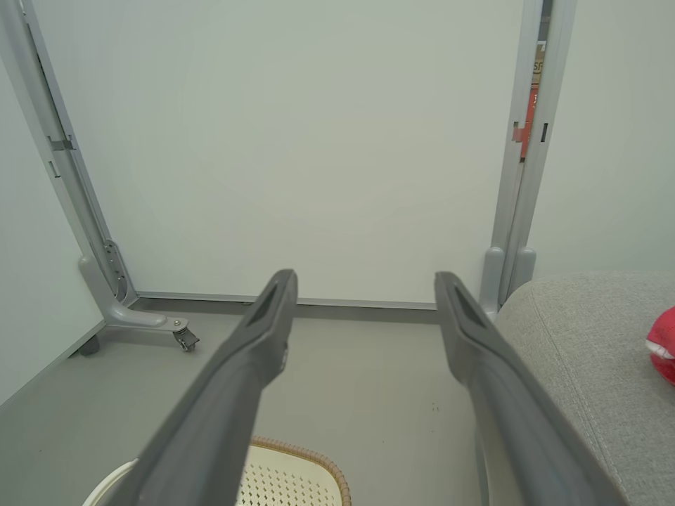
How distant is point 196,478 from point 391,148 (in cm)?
70.2

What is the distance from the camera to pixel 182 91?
718 mm

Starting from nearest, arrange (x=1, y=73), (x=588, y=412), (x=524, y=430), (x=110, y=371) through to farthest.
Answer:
1. (x=524, y=430)
2. (x=588, y=412)
3. (x=1, y=73)
4. (x=110, y=371)

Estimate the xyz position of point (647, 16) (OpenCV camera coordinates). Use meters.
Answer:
(0.519, -0.397, 0.524)

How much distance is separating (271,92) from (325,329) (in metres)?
0.568

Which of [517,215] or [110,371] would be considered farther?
[110,371]

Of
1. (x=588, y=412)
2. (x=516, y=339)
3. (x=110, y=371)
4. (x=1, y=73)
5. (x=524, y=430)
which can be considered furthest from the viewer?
(x=110, y=371)

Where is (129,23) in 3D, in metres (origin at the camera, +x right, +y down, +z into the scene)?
(-0.410, -0.452, 0.674)

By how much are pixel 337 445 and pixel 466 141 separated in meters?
0.622

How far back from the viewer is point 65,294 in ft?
2.497

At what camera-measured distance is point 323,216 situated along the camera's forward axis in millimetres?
789

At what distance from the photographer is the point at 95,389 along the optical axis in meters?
0.780

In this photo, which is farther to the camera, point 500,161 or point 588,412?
point 500,161

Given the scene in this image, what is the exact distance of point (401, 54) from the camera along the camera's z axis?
623 millimetres

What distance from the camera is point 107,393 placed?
2.523 ft

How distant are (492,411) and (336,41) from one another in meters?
0.707

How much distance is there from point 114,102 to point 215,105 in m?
0.233

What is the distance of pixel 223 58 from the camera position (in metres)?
0.677

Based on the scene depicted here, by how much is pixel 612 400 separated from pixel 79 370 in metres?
1.038

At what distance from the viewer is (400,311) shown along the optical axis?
933 millimetres

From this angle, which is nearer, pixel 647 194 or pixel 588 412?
pixel 588 412

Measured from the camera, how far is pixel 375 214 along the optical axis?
767mm

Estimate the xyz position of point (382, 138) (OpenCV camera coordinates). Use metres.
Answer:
(0.091, -0.231, 0.694)
